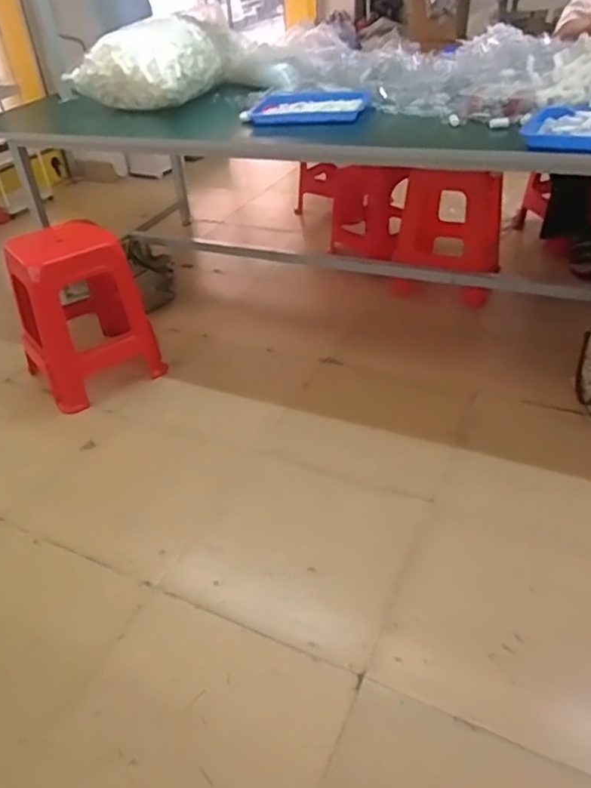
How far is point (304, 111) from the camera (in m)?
1.750
